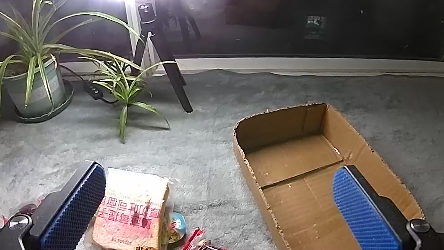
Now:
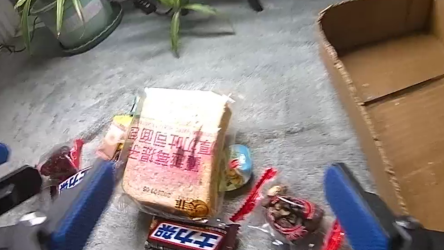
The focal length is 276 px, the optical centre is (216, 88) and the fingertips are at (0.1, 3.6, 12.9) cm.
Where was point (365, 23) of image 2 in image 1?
[270, 130]
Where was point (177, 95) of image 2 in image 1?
[131, 175]
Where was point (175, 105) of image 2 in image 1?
[131, 183]
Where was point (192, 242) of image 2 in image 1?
out of view
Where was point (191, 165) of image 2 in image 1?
[144, 224]
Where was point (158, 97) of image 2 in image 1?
[117, 176]
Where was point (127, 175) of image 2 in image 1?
[96, 229]
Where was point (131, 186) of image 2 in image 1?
[99, 238]
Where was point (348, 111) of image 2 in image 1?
[252, 192]
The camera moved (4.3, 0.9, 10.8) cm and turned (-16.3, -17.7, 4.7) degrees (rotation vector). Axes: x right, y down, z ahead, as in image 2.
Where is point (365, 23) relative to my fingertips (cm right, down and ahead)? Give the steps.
Match in image 1: (270, 130)
Lens distortion: too large to triangulate
Estimated depth ~ 26.9 cm
Right of the camera ~ 16.7 cm
Down from the camera ~ -7.2 cm
Offset = (right, down, depth) - fingertips = (16.7, -7.2, 26.9) - (0.1, 3.6, 12.9) = (16.6, -10.8, 14.0) cm
If I closed now, would that point be between the fingertips? no
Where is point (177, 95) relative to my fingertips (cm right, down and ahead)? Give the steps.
Match in image 1: (131, 175)
Lens distortion: too large to triangulate
Estimated depth ~ 26.4 cm
Right of the camera = (x - centre x) * depth / focal length = (177 - 216) * 26.4 / 276 = -3.7 cm
Down from the camera = (y - centre y) * depth / focal length = (95 - 88) * 26.4 / 276 = 0.7 cm
Offset = (right, down, depth) - fingertips = (-3.7, 0.7, 26.4) - (0.1, 3.6, 12.9) = (-3.8, -2.9, 13.5) cm
If I closed now, would that point be between the fingertips? no
